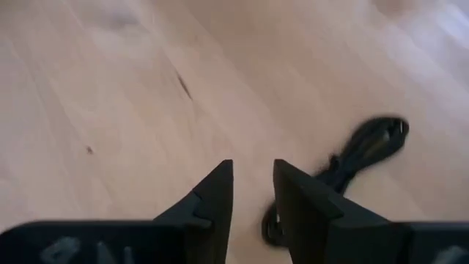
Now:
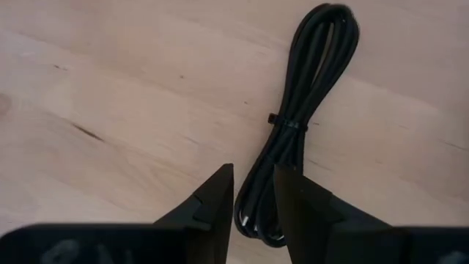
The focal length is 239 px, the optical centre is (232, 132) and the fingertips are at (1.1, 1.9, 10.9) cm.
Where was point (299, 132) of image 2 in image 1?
[348, 177]
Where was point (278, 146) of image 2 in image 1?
[330, 176]
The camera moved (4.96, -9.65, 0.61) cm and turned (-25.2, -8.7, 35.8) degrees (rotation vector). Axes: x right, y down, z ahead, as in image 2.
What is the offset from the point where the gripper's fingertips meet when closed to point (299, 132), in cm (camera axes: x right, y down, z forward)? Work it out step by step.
Match in image 1: (348, 177)
Lens distortion: small
Corrected for the turn = (348, 177) rotated by (25.2, 8.7, -35.8) degrees = (378, -30)
Parallax in y = -30 - 132 = -162 px
Pixels from centre = -30 - 132 = -162 px
Depth = (focal length × move down - pixels from centre × move ahead) / parallax = (239 × (-9.65) - (-162) × 0.61) / (-162) = (-2306.35 - (-98.82)) / (-162) = -2207.53 / (-162) = 13.6 cm
Right of the camera = (x - centre x) × depth / focal length = (299 - 232) × 13.6 / 239 = 3.8 cm
Down from the camera = (y - centre y) × depth / focal length = (132 - 132) × 13.6 / 239 = 0.0 cm
Offset = (right, down, depth) - fingertips = (3.8, 0.0, 13.6) - (1.1, 1.9, 10.9) = (2.7, -1.9, 2.7) cm
If I closed now, would that point be between the fingertips? no
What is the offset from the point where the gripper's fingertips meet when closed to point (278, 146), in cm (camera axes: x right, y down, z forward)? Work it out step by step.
Match in image 1: (330, 176)
Lens distortion: small
Corrected for the turn = (330, 176) rotated by (25.2, 8.7, -35.8) degrees = (357, -16)
Parallax in y = -16 - 146 = -162 px
Pixels from centre = -16 - 132 = -148 px
Depth = (focal length × move down - pixels from centre × move ahead) / parallax = (239 × (-9.65) - (-148) × 0.61) / (-162) = (-2306.35 - (-90.28)) / (-162) = -2216.07 / (-162) = 13.7 cm
Right of the camera = (x - centre x) × depth / focal length = (278 - 232) × 13.7 / 239 = 2.6 cm
Down from the camera = (y - centre y) × depth / focal length = (146 - 132) × 13.7 / 239 = 0.8 cm
Offset = (right, down, depth) - fingertips = (2.6, 0.8, 13.7) - (1.1, 1.9, 10.9) = (1.5, -1.1, 2.8) cm
If I closed now, would that point be between the fingertips? no
